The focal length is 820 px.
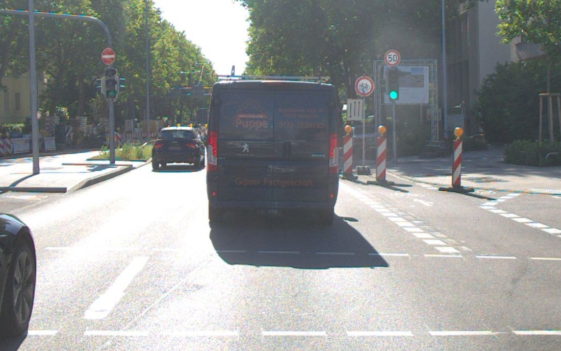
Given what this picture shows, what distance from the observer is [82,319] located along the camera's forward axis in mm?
6793

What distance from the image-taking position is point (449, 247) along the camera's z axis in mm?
11022

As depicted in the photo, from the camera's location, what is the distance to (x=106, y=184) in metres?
21.9

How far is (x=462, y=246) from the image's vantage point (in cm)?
1111

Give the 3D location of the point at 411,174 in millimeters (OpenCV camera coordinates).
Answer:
(4029, -41, 25454)

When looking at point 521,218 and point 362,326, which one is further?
point 521,218

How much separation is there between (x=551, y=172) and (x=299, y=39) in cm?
2858

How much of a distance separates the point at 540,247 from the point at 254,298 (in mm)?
5098

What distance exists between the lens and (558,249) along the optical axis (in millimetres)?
11070

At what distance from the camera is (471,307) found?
7.35 meters

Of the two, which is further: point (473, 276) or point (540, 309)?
point (473, 276)

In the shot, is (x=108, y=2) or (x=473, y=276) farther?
(x=108, y=2)

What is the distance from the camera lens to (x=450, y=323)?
676cm

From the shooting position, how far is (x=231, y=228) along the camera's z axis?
12468 millimetres

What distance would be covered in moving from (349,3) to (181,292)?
132 feet

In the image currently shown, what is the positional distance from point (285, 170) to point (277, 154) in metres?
0.26

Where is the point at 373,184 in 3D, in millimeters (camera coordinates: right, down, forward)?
(2466, 216, 21983)

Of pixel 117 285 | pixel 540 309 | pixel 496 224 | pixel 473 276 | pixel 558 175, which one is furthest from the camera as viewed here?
pixel 558 175

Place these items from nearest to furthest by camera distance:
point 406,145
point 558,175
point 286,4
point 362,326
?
point 362,326
point 558,175
point 406,145
point 286,4

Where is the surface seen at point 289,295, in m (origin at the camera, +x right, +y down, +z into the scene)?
(0.09, 1.08, 7.91)

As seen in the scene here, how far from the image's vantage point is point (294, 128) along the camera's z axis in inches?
476

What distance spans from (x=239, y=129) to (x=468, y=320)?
5.97 meters

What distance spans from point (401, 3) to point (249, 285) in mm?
43393
